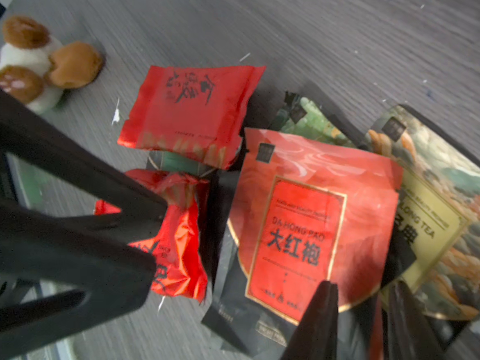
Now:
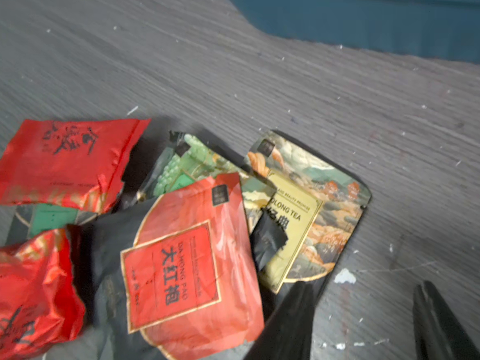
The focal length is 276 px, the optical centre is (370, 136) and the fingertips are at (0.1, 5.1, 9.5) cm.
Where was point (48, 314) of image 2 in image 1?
[177, 267]
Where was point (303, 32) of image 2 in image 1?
out of view
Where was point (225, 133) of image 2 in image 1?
[341, 99]
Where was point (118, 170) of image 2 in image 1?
[236, 123]
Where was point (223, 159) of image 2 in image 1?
[343, 136]
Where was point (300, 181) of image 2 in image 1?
[438, 185]
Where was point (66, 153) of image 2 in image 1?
[186, 102]
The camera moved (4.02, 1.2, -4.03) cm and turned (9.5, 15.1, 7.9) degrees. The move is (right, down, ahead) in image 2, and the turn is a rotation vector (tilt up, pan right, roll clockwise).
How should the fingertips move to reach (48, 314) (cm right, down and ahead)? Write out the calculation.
Same point in image 1: (177, 267)
Lens distortion: small
Corrected for the turn = (177, 267) rotated by (-9.5, -15.1, -7.9) degrees = (36, 424)
Parallax in y = 424 - 314 = 110 px
Pixels from centre = 424 - 136 = 288 px
Depth = (focal length * move down - pixels from centre * move ahead) / parallax = (276 * 1.2 - 288 * (-4.03)) / 110 = (331.2 - (-1160.64)) / 110 = 1491.84 / 110 = 13.6 cm
Right of the camera ≈ -16.0 cm
Down from the camera ≈ 8.3 cm
From the fingertips = (right, down, depth) - fingertips = (-16.0, 8.3, 13.6) - (0.1, 5.1, 9.5) = (-16.1, 3.2, 4.1) cm
Is that point where the fingertips would close? no
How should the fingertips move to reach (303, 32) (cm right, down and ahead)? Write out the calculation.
Same point in image 1: out of view, so can't triangulate
Estimated depth ≈ 16.9 cm
Right of the camera ≈ -4.1 cm
Down from the camera ≈ -5.9 cm
From the fingertips = (right, down, depth) - fingertips = (-4.1, -5.9, 16.9) - (0.1, 5.1, 9.5) = (-4.2, -11.0, 7.4) cm
Is that point where the fingertips would close? no
